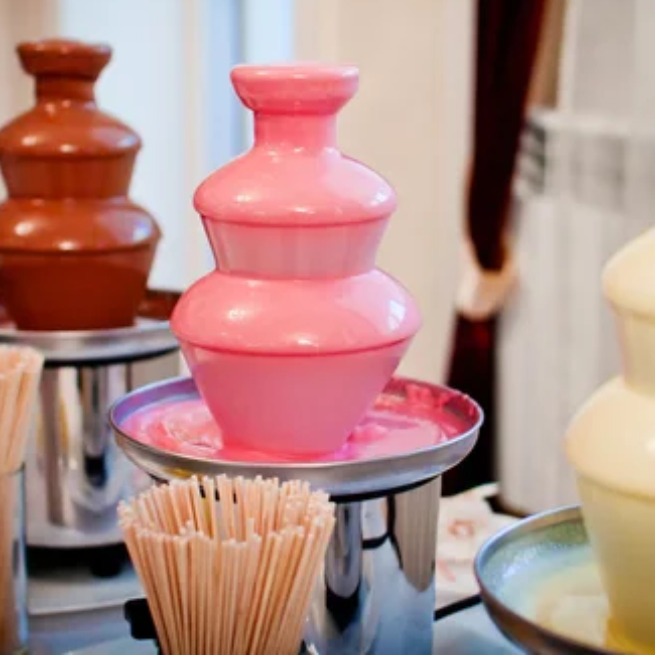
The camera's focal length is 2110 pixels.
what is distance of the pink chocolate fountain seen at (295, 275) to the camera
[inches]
approx. 77.0 inches
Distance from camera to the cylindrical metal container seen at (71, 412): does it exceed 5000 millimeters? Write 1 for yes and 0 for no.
0
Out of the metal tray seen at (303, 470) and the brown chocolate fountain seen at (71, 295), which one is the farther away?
the brown chocolate fountain
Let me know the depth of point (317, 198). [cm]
approx. 193.6 centimeters
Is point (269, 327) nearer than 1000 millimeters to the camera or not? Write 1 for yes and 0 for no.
0
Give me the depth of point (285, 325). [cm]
approx. 193.2 centimeters
